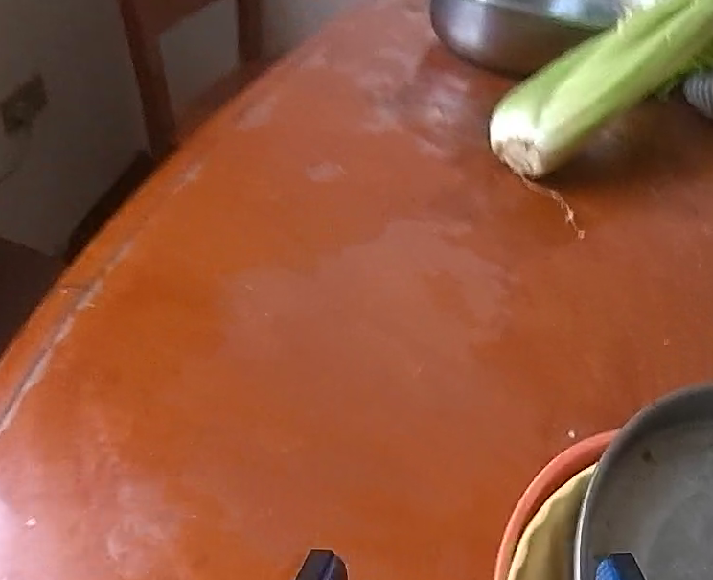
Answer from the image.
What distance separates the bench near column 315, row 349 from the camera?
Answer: The bench near column 315, row 349 sits about 9 inches away.
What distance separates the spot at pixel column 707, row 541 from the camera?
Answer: The spot at pixel column 707, row 541 sits about 5 inches away.
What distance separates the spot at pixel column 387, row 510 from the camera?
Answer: The spot at pixel column 387, row 510 sits about 7 inches away.
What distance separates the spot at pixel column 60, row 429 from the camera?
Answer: The spot at pixel column 60, row 429 sits about 7 inches away.
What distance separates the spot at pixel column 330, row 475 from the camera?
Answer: The spot at pixel column 330, row 475 sits about 7 inches away.
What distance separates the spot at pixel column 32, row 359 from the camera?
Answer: The spot at pixel column 32, row 359 sits about 8 inches away.
